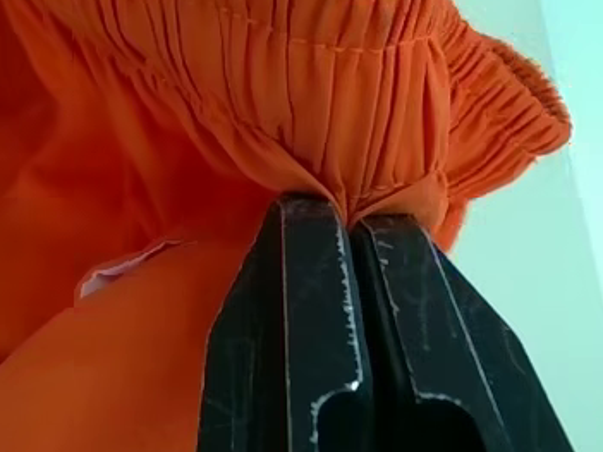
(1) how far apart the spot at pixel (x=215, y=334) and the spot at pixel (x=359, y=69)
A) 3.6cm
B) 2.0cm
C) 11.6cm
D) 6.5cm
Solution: A
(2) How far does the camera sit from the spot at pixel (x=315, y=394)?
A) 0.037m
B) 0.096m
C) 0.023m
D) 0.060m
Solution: D
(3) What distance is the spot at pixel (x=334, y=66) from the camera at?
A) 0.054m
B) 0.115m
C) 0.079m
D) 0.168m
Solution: C
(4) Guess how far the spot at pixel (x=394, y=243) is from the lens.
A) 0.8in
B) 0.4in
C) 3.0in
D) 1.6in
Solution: C
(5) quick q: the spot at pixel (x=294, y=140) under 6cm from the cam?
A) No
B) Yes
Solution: A
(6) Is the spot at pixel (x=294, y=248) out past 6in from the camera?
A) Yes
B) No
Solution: B
